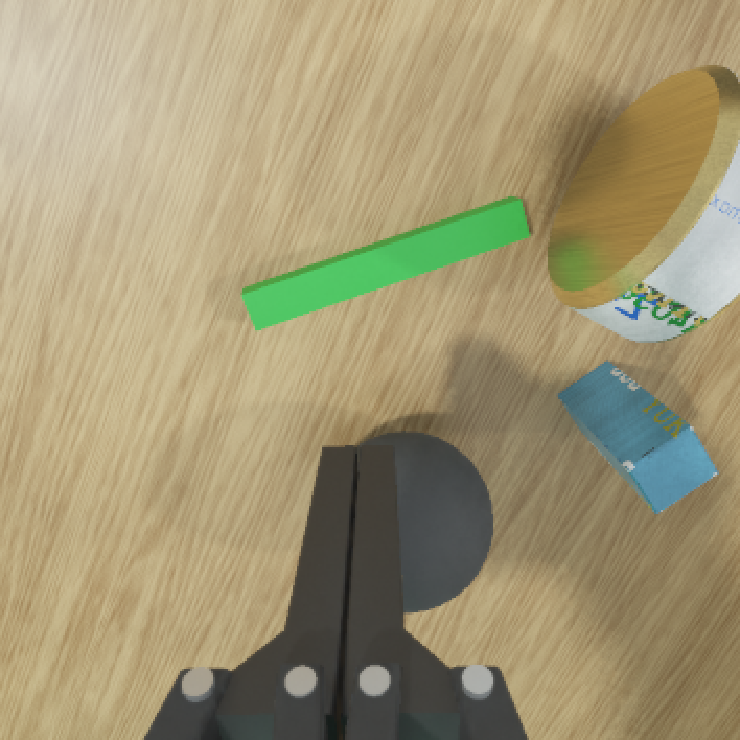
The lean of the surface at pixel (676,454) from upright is 89 deg.
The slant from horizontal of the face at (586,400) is 90 deg.
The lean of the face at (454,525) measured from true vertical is 55 deg.
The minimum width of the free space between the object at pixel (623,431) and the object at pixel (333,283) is 6.8 centimeters.
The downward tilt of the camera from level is 69 deg.
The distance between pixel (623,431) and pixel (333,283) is 11.7 centimeters.
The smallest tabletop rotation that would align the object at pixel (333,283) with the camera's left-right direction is 18 deg.
